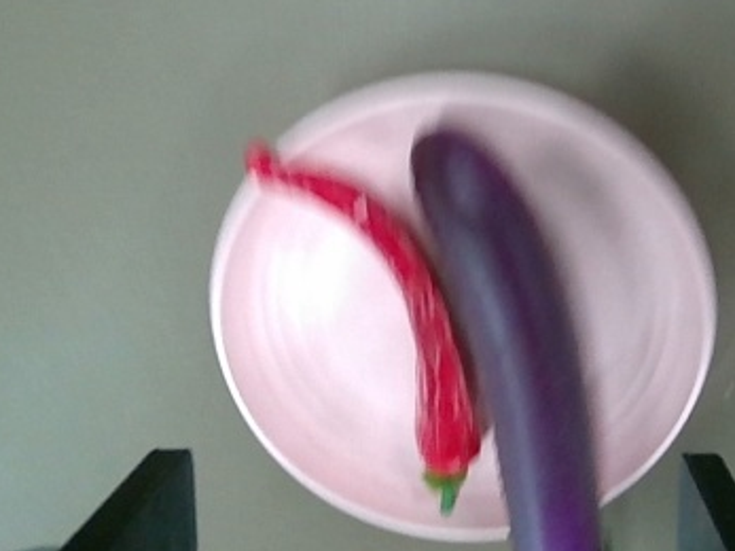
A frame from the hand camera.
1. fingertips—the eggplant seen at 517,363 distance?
About 15 cm.
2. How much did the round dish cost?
I can't tell the dish's price from the photo.
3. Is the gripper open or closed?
The gripper is open, with its two dark jaws spread wide apart.
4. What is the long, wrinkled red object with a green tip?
It is a red chili pepper.
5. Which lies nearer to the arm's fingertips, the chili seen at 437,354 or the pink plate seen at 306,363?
The chili.
